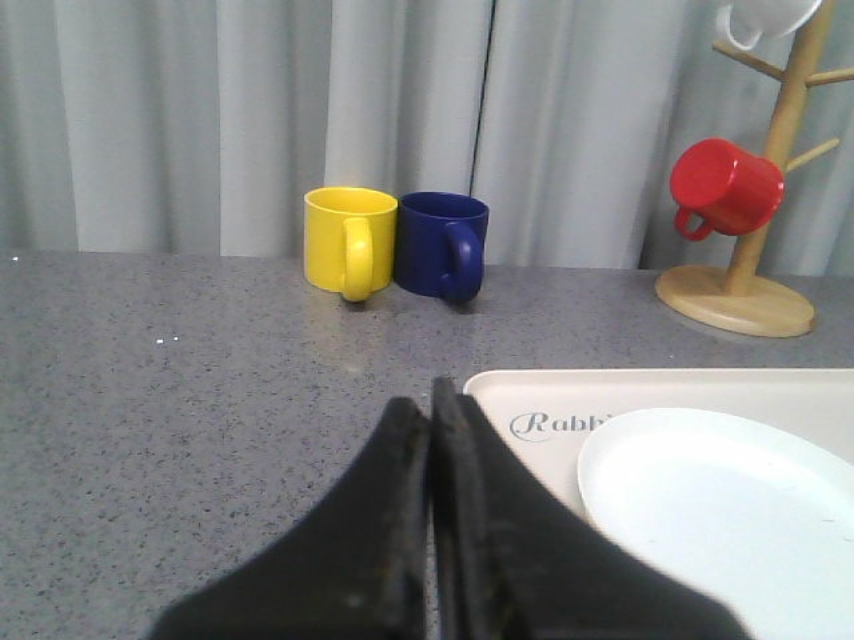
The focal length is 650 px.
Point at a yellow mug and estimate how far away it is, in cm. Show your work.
Pixel: (351, 220)
Opposite edges: (304, 244), (394, 244)
Span in pixels = 394 - 304 = 90 px
True span: about 8.4 cm
Distance = focal length * true span / span in pixels = 650 * 8.4 / 90 = 60.7 cm
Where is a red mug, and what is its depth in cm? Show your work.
Pixel: (725, 186)
Opposite edges: (721, 138), (732, 235)
Span in pixels = sqrt((732 - 721)^2 + (235 - 138)^2) = 98 px
True span: about 8.7 cm
Distance = focal length * true span / span in pixels = 650 * 8.7 / 98 = 57.7 cm
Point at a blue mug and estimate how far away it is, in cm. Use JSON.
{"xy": [441, 236], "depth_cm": 59.3}
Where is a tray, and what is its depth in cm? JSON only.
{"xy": [543, 412], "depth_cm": 45.7}
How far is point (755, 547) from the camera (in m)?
0.356
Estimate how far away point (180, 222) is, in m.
0.678
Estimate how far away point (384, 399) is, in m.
0.455
